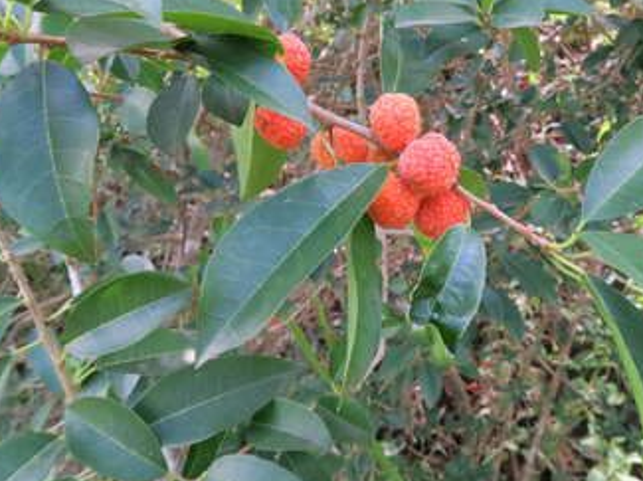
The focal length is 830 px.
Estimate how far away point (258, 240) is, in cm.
23.9
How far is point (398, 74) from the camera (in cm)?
35.1
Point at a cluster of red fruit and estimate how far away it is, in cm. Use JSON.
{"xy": [396, 137], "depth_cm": 27.7}
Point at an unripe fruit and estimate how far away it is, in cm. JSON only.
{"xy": [430, 165], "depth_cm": 26.0}
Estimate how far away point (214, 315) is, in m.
0.23
